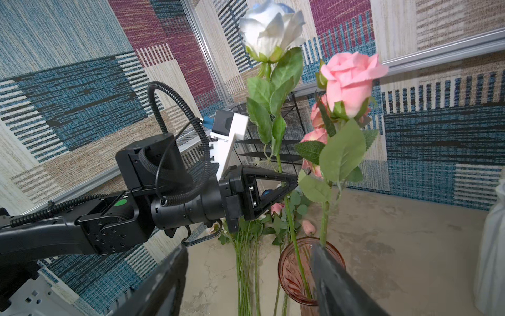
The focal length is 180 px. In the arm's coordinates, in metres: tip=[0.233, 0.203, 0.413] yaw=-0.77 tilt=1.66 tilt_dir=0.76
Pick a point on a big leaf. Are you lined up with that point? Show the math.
Big leaf: at (342, 153)
Going straight down, the gripper lands: below the image
Error right in the image ~ 0.106 m
Error up in the image ~ 0.128 m
Image right, in the arm's axes = (cos(yaw), sin(yaw)) = (cos(-0.77), sin(-0.77)) = (0.718, -0.696)
Image up, in the arm's axes = (-sin(yaw), cos(yaw)) = (0.696, 0.718)
Move = error right * image right + error up * image up = 0.106 * (0.718, -0.696) + 0.128 * (0.696, 0.718) = (0.165, 0.018) m
New position = tip + move = (0.233, 0.203) + (0.165, 0.018) = (0.398, 0.221) m
Length of the move = sqrt(0.165**2 + 0.018**2) = 0.166 m
Lined up (within 0.02 m)? 0.166 >= 0.02, so no
